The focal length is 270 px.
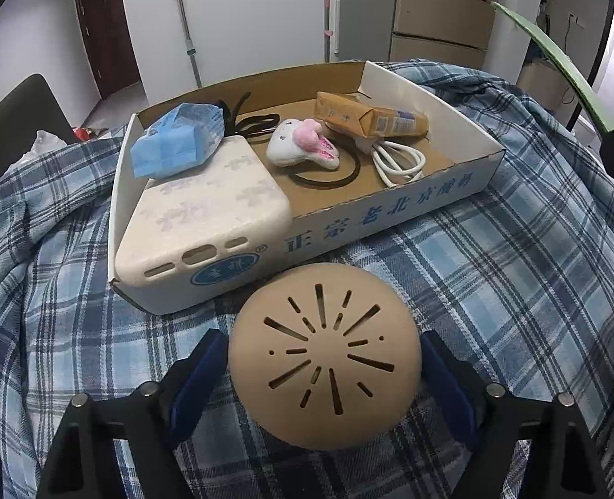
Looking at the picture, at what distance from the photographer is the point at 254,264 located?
0.119m

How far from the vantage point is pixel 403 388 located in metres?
0.088

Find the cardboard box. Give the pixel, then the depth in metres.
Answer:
(367, 221), 0.133 metres

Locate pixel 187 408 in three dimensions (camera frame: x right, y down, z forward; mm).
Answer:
(-39, 50, 70)

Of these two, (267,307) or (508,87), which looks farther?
(508,87)

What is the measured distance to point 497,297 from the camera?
0.415ft

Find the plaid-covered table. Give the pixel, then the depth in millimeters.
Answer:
[522,270], 136 millimeters

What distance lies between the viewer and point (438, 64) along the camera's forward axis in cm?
25.8

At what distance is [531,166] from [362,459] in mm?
302

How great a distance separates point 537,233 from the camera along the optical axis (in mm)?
152

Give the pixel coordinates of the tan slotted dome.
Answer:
[324, 361]

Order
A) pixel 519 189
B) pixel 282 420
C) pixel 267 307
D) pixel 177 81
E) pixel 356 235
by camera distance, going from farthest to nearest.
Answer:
pixel 177 81 → pixel 519 189 → pixel 356 235 → pixel 267 307 → pixel 282 420

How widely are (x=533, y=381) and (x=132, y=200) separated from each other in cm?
24.8

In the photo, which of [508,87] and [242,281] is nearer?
[242,281]

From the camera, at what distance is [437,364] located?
85 millimetres

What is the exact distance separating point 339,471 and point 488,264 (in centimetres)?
13.9

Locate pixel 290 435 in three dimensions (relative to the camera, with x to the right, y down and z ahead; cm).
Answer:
(-0.7, 6.6, 8.2)

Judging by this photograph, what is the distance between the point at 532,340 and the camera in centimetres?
10.9

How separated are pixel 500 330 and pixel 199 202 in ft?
0.526

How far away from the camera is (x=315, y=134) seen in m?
0.169
